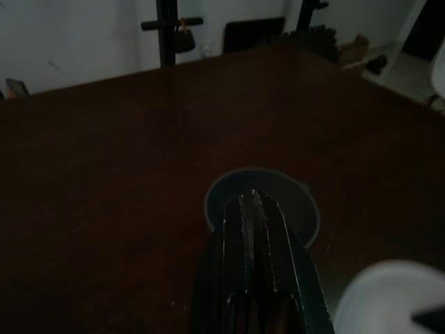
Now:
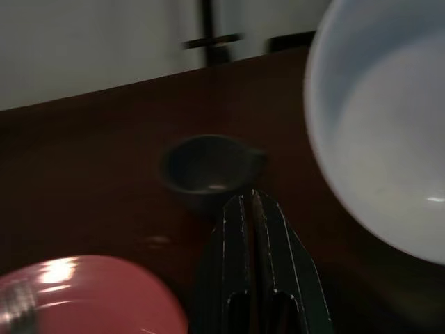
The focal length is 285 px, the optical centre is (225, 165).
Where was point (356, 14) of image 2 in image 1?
out of view
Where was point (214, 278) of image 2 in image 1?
on the gripper
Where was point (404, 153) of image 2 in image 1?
out of view
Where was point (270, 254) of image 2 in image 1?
on the gripper
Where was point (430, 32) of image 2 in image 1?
out of view
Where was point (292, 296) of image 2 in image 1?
on the gripper
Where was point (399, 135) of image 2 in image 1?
out of view
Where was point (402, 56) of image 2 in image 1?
out of view
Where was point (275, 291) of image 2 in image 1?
on the gripper
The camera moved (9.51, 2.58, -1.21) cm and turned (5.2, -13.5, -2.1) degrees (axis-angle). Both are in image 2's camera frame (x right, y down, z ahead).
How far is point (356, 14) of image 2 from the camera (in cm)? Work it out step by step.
Match in image 1: out of view, so can't triangulate
Depth ~ 12.3 cm
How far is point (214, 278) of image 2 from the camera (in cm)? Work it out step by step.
Match in image 1: it moves with the camera, so can't triangulate
Depth ~ 6.8 cm
